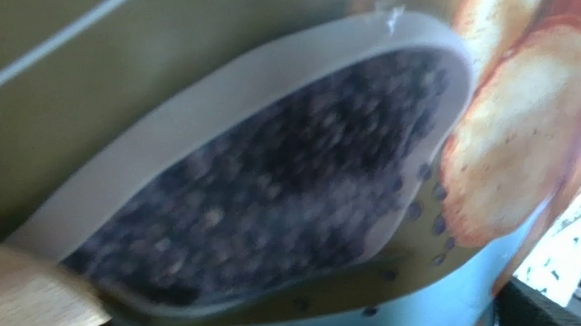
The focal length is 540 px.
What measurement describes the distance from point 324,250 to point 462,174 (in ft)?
0.093

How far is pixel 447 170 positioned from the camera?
0.285 ft

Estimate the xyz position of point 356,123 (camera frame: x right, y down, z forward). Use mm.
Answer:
(9, -5, 73)

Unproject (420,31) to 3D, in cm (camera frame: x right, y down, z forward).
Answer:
(1.8, -1.8, 7.3)

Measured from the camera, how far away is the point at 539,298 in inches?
4.52

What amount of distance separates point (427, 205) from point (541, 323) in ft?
0.142

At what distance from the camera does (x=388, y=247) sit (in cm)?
8.7

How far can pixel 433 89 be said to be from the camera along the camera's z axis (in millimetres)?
77

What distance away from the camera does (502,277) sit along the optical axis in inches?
4.41

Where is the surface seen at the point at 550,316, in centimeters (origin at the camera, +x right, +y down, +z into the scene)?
(5.3, 3.1, 10.1)

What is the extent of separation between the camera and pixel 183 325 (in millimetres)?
80

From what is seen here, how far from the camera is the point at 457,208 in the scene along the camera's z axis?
9.1cm

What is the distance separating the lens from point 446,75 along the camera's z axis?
0.077 meters

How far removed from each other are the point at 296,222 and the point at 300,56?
0.023 meters

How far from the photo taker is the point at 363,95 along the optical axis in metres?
0.071
